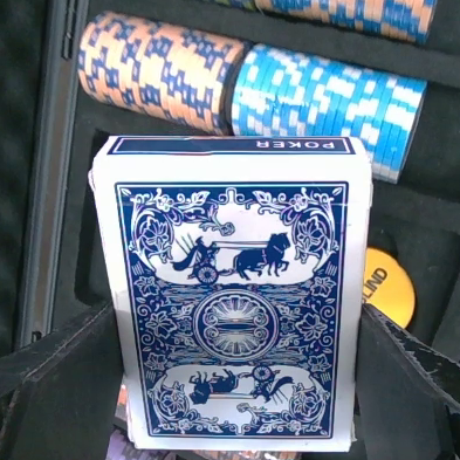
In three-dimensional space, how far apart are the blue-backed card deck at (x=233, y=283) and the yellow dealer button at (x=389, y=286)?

0.116m

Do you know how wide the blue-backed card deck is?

0.064m

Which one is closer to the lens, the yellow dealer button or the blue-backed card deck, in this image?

The blue-backed card deck

